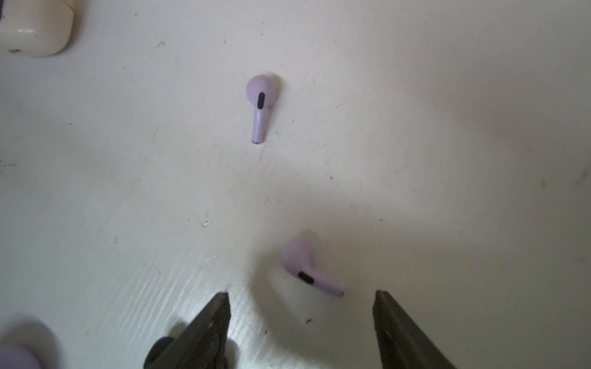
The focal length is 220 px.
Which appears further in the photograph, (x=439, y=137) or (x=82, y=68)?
(x=82, y=68)

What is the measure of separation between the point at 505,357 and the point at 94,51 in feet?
0.873

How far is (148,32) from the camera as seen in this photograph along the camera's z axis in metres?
0.136

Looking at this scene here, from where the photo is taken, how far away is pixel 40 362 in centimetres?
12.2

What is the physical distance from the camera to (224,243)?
0.383ft

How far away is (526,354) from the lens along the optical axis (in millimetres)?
95

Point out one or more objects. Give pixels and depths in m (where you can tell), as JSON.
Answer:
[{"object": "lilac earbud", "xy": [306, 262]}, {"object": "table", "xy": [457, 123], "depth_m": 0.109}]

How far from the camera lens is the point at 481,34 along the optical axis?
112 mm

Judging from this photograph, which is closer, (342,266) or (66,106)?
(342,266)

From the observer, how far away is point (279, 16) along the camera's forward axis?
0.126m

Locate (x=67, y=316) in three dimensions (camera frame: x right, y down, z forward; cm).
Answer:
(-12.0, 6.5, 12.3)

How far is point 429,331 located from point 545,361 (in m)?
0.047

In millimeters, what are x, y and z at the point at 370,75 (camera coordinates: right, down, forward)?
(40, -54, 116)

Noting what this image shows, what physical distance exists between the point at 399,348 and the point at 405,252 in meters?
0.043

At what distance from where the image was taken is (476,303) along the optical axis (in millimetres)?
100

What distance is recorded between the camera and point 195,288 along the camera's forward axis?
11.7 cm

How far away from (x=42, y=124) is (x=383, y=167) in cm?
20.1
